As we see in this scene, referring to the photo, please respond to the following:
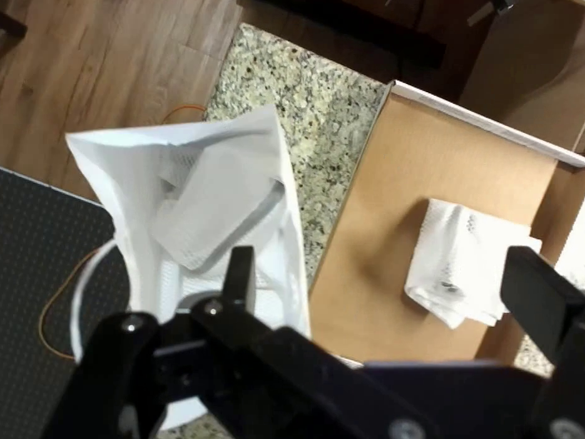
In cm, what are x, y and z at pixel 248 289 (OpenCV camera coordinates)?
(-1.2, 2.0, 13.1)

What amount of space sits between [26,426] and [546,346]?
5.817ft

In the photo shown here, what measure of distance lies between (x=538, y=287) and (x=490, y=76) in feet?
4.32

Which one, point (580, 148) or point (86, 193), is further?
point (86, 193)

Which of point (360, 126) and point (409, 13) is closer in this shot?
point (360, 126)

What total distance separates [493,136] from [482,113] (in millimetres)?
639

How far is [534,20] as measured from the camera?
1.15 metres

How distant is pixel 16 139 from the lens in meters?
1.40

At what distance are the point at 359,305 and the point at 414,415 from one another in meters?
0.63

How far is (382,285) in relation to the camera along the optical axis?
686 millimetres

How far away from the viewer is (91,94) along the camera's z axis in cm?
140.7

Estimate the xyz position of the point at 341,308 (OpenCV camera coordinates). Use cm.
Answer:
(7.4, 13.3, 68.4)

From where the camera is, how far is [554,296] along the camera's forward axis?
128 mm

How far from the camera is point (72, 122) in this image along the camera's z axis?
1.41m

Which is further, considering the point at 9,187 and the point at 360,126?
the point at 9,187

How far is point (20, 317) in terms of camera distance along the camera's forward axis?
1458mm

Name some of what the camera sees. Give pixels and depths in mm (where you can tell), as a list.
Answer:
- cloth (458, 263): 611 mm
- bag (112, 163)
- tray (374, 194): 665 mm

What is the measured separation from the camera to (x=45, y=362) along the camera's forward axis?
4.861 ft
